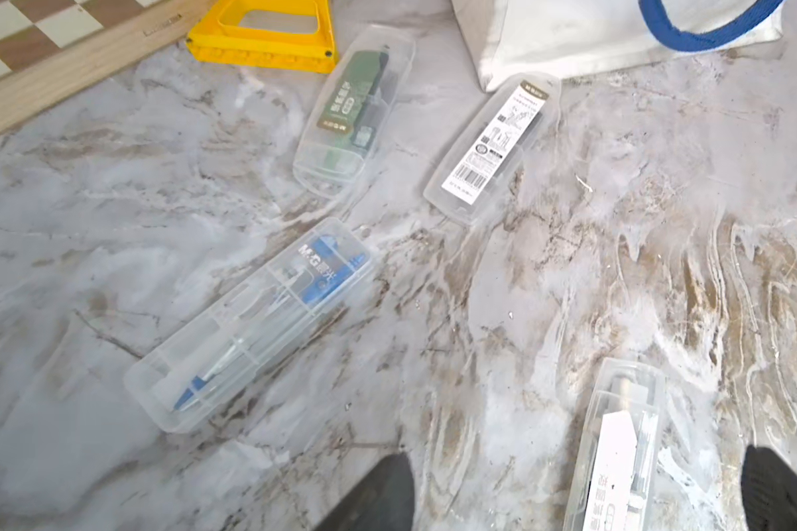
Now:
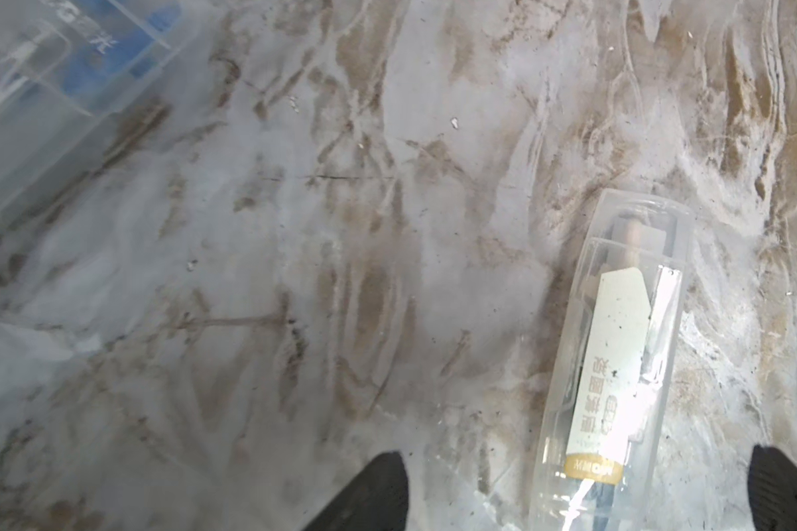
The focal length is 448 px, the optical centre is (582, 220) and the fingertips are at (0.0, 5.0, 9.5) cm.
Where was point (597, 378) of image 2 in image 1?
[601, 490]
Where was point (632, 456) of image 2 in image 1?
out of view
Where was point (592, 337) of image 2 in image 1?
[597, 460]
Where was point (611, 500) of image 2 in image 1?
out of view
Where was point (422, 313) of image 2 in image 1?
[485, 443]
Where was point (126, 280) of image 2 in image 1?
[309, 416]
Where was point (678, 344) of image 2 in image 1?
[659, 471]
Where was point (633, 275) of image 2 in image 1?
[624, 416]
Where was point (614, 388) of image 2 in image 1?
[613, 498]
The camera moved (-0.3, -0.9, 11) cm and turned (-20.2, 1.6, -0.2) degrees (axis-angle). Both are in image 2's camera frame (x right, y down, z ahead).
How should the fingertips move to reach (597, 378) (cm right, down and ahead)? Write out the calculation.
Same point in image 1: (601, 490)
Lens distortion: small, but non-square pixels can throw off triangulation
Depth ≈ 16.2 cm
Right of the camera ≈ 0.6 cm
Down from the camera ≈ 5.3 cm
From the fingertips = (right, down, depth) - fingertips = (0.6, 5.3, 16.2) - (0.0, 5.0, 9.5) = (0.6, 0.3, 6.7) cm
Between the fingers? no
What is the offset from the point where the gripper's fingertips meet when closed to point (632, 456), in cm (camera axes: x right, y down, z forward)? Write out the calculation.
Same point in image 1: out of view, so can't triangulate
Depth ≈ 16.3 cm
Right of the camera ≈ 1.8 cm
Down from the camera ≈ 8.0 cm
From the fingertips = (right, down, depth) - fingertips = (1.8, 8.0, 16.3) - (0.0, 5.0, 9.5) = (1.8, 3.0, 6.8) cm
Between the fingers? no
